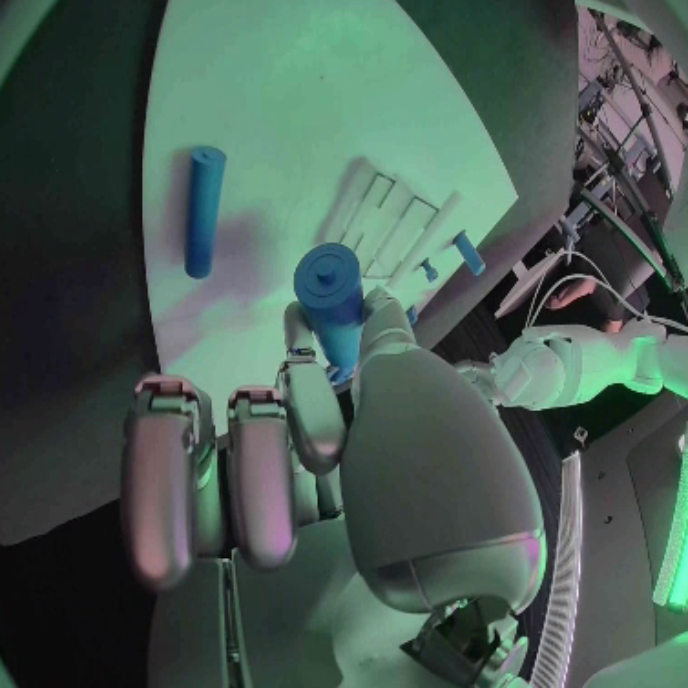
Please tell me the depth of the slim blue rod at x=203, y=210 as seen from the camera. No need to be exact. 3 in
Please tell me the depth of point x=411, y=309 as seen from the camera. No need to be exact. 14 in
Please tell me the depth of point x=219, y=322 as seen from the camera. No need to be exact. 6 in
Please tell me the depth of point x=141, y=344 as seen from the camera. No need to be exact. 5 in
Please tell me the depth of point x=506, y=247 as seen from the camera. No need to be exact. 17 in
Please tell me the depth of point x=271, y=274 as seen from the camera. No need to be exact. 6 in
